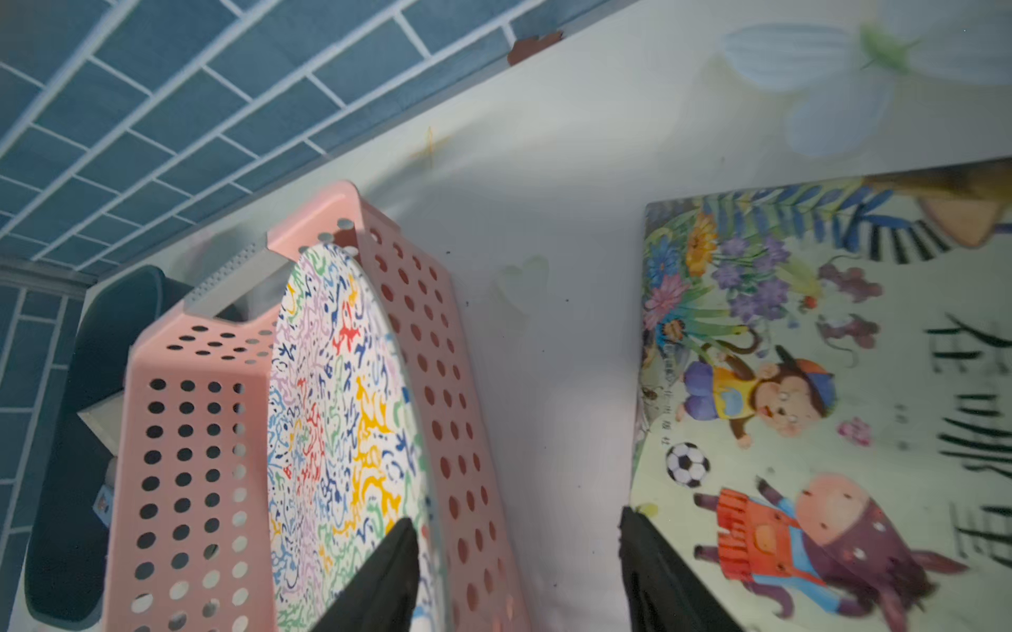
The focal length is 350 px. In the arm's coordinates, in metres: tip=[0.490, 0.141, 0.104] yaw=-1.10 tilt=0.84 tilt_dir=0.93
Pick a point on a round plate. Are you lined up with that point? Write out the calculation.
Round plate: pixel (333, 409)
Spot straight below the gripper: (595, 486)
Offset right in the image: about -0.108 m
Offset up in the image: about 0.032 m
Image right, in the arm's axes = (cos(yaw), sin(yaw)) = (cos(-1.10), sin(-1.10)) = (0.454, -0.891)
Image up, in the arm's axes = (-sin(yaw), cos(yaw)) = (0.891, 0.454)
Move = offset right * image right + offset up * image up = -0.108 * (0.454, -0.891) + 0.032 * (0.891, 0.454) = (-0.021, 0.111) m
Target = tip + move = (0.490, 0.141) + (-0.021, 0.111) = (0.469, 0.252) m
Length of the move = sqrt((-0.021)^2 + 0.111^2) = 0.113 m
Lined up (within 0.02 m)? 0.113 >= 0.02, so no
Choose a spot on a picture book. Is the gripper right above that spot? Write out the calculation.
Picture book: pixel (820, 383)
Spot straight below the gripper: (595, 486)
Offset right in the image: about 0.094 m
Offset up in the image: about 0.043 m
Image right, in the arm's axes = (cos(yaw), sin(yaw)) = (cos(-1.10), sin(-1.10)) = (0.454, -0.891)
Image up, in the arm's axes = (-sin(yaw), cos(yaw)) = (0.891, 0.454)
Move = offset right * image right + offset up * image up = 0.094 * (0.454, -0.891) + 0.043 * (0.891, 0.454) = (0.081, -0.064) m
Target = tip + move = (0.490, 0.141) + (0.081, -0.064) = (0.571, 0.077) m
Length of the move = sqrt(0.081^2 + (-0.064)^2) = 0.103 m
Lined up (within 0.02 m)? 0.103 >= 0.02, so no
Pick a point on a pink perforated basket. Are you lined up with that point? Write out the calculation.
Pink perforated basket: pixel (185, 438)
Spot straight below the gripper: (595, 486)
Offset right in the image: about -0.267 m
Offset up in the image: about 0.017 m
Image right, in the arm's axes = (cos(yaw), sin(yaw)) = (cos(-1.10), sin(-1.10)) = (0.454, -0.891)
Image up, in the arm's axes = (-sin(yaw), cos(yaw)) = (0.891, 0.454)
Move = offset right * image right + offset up * image up = -0.267 * (0.454, -0.891) + 0.017 * (0.891, 0.454) = (-0.106, 0.246) m
Target = tip + move = (0.490, 0.141) + (-0.106, 0.246) = (0.384, 0.387) m
Length of the move = sqrt((-0.106)^2 + 0.246^2) = 0.268 m
Lined up (within 0.02 m)? 0.268 >= 0.02, so no
